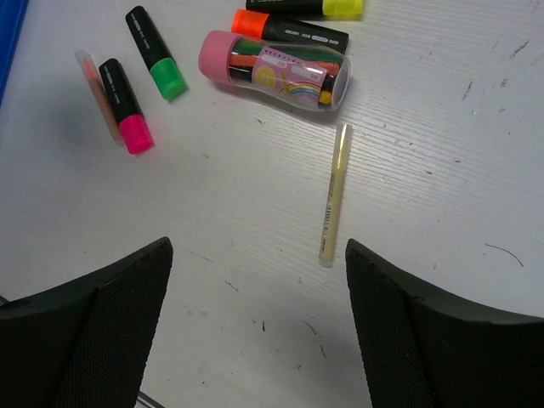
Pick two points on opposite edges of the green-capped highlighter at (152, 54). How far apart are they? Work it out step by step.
Actual span ~ 2.6 cm
Edges: (143, 59), (166, 47)
Span in pixels = sqrt((166 - 143)**2 + (59 - 47)**2) = 26 px
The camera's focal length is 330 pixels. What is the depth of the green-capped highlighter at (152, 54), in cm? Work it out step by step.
Distance from the camera = focal length * actual span / span in pixels = 330 * 2.6 / 26 = 33.0 cm
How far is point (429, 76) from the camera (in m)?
0.262
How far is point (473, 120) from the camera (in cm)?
25.2
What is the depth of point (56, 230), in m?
0.375
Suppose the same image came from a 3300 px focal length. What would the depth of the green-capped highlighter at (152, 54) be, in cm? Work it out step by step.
Distance from the camera = focal length * actual span / span in pixels = 3300 * 2.6 / 26 = 330.0 cm
